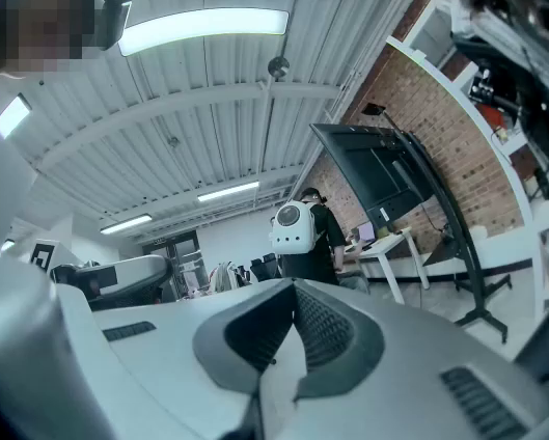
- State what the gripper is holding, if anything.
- Nothing that can be seen
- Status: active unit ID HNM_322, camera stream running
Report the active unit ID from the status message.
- HNM_322
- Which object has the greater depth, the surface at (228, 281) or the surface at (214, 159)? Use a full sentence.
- Between the surface at (228, 281) and the surface at (214, 159), the more distant from the lens is the surface at (214, 159).
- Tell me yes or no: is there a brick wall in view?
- Yes, there is a brick wall on the right side.
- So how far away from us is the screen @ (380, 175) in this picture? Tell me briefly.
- Measured from the camera, the screen @ (380, 175) is 0.71 meters away.
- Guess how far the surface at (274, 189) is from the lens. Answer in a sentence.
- The camera's distance to the surface at (274, 189) comes out to 4.27 meters.
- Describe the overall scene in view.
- This is a wide, distorted view of an indoor workspace with a white beamed ceiling, long bright lights and a brick wall. A person in dark clothing is near a white table, with a large dark screen on a stand to the right. Pale gripper parts with dark textured pads fill the foreground.
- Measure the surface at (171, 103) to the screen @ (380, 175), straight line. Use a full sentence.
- From the surface at (171, 103) to the screen @ (380, 175) it is 1.92 meters.
